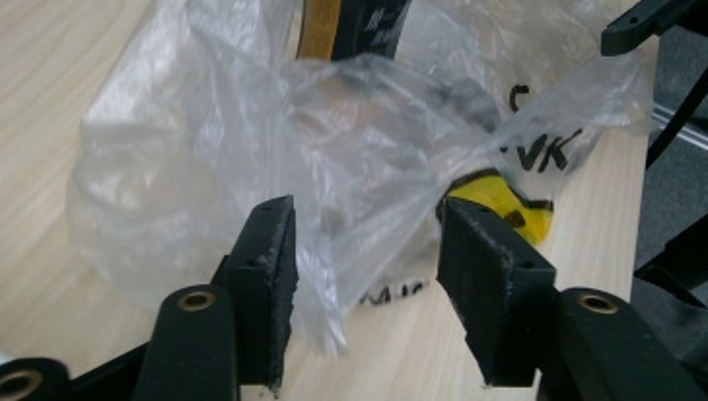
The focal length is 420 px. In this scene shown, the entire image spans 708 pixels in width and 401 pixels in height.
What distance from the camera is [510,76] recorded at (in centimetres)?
28.1

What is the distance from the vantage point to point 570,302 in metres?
0.07

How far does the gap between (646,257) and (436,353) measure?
1022mm

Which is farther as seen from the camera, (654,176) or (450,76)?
(654,176)

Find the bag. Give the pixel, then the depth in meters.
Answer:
(240, 137), 0.154 meters

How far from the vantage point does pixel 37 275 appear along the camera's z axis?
0.620 ft

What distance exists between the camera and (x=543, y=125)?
0.24 meters

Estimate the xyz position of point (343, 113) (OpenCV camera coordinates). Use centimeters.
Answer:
(-0.5, -3.8, 18.6)

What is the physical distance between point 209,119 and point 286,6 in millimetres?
70

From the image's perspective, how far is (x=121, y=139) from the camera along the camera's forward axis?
19.3cm

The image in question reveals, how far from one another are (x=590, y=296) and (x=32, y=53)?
1.018ft

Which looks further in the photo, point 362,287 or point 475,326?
point 362,287

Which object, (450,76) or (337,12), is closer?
(337,12)

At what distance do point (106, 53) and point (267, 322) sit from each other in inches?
10.04

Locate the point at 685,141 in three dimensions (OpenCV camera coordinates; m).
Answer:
(0.905, -0.162, 1.197)

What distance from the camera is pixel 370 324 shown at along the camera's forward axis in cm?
20.3

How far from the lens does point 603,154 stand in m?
0.28

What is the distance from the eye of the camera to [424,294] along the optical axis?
215mm
